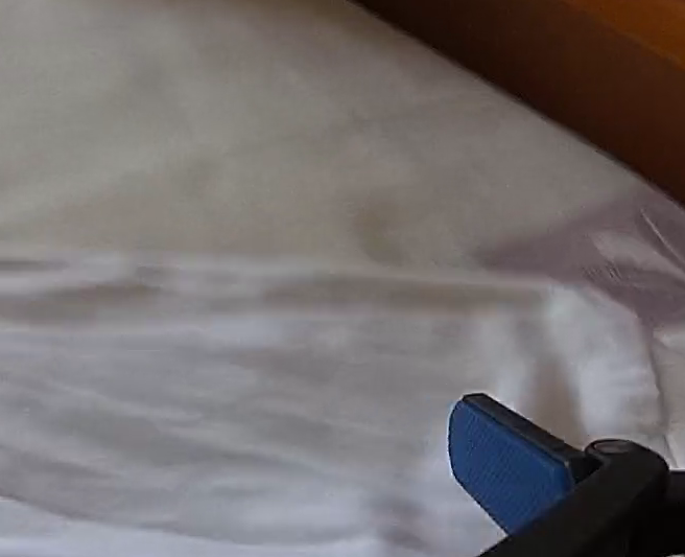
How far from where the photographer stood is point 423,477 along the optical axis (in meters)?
0.156

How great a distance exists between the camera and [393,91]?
0.297m

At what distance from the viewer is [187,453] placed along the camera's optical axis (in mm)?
160

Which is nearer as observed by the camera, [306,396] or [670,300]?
[306,396]

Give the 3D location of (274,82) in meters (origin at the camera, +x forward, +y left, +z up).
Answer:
(0.297, 0.026, 0.077)

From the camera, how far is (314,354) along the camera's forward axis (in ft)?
0.609

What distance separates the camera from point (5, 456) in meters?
0.155

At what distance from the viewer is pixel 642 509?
81 millimetres

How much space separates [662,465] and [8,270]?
17.7 cm

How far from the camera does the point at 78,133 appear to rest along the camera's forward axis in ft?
0.864

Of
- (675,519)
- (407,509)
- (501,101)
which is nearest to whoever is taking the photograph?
(675,519)

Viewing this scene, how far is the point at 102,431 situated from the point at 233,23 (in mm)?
232

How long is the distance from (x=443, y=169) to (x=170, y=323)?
10.9 centimetres

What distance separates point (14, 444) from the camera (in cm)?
15.8

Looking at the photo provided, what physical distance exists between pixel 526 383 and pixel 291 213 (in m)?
0.090

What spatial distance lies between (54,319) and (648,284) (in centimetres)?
16.2

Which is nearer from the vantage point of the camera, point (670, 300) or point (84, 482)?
point (84, 482)

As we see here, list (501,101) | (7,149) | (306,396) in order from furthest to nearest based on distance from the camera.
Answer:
(501,101) → (7,149) → (306,396)

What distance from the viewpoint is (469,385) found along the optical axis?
0.584ft

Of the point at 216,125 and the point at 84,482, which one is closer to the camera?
the point at 84,482

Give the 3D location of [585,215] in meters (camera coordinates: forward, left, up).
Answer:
(0.235, -0.076, 0.018)

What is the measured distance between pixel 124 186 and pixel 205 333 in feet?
0.240

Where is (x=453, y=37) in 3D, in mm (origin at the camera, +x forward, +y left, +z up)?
(339, -53, 107)
